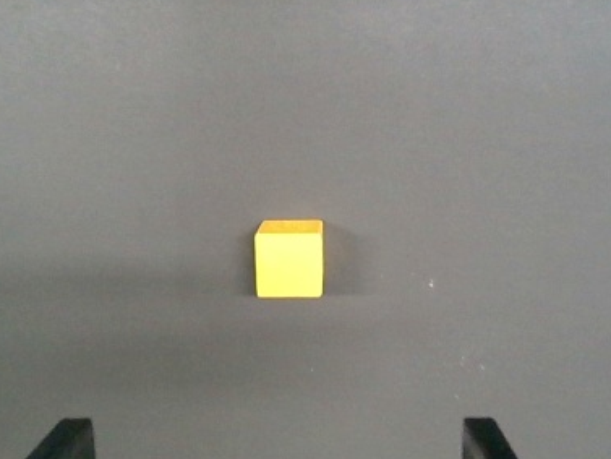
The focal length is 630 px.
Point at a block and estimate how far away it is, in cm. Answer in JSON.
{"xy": [289, 258], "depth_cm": 47.2}
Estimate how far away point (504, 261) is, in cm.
51.5
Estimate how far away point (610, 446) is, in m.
0.543
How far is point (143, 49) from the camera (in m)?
0.492
